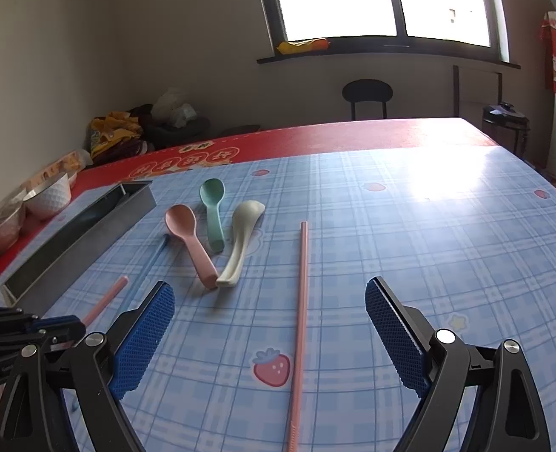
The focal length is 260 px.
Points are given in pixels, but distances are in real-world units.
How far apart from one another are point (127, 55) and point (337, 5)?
47.97 inches

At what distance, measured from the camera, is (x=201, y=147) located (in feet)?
2.021

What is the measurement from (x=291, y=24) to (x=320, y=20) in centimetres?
15.7

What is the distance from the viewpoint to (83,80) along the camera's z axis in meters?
0.850

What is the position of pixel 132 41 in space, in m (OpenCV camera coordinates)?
(-0.829, -1.052, 1.060)

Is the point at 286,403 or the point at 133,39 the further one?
the point at 133,39

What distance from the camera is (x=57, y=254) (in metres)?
0.291

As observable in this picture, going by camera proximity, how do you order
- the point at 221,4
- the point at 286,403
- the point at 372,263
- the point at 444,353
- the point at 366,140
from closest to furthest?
the point at 444,353 → the point at 286,403 → the point at 372,263 → the point at 366,140 → the point at 221,4

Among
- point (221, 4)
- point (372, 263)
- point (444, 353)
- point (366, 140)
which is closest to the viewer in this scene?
point (444, 353)

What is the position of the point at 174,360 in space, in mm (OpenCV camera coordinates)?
(-75, 100, 166)

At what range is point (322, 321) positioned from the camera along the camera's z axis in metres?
0.180

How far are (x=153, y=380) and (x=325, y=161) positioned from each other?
37.3cm

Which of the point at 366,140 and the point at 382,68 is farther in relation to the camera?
the point at 382,68

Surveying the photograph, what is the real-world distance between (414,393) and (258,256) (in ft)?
0.594

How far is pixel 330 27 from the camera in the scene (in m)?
1.077

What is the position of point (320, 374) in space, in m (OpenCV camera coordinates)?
(0.027, 0.093, 0.145)

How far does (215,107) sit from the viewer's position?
1266 millimetres

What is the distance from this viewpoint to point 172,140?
1074mm

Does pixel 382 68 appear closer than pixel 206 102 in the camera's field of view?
Yes

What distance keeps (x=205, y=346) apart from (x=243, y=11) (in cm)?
139.6

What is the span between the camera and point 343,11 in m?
1.013

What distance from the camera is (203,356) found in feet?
0.549

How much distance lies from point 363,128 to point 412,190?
0.943ft
